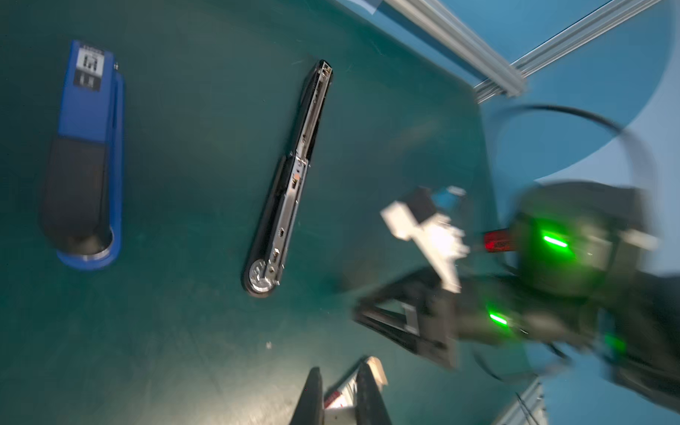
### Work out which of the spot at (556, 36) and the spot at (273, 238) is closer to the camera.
The spot at (273, 238)

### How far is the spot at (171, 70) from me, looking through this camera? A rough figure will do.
248 mm

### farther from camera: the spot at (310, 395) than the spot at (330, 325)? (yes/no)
No

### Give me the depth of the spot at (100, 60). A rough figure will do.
181 mm

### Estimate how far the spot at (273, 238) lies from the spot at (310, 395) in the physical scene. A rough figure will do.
198 mm

